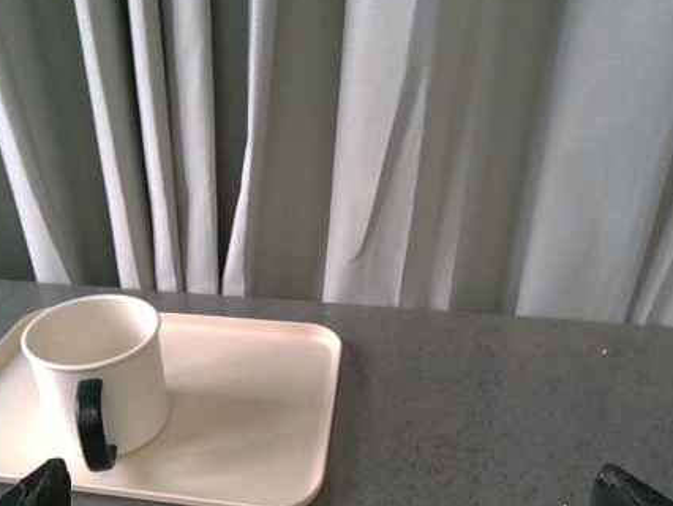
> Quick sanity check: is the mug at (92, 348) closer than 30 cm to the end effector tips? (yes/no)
No.
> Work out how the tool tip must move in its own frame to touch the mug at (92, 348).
Left 15.6 cm, then down 18.2 cm, then forward 34.5 cm.
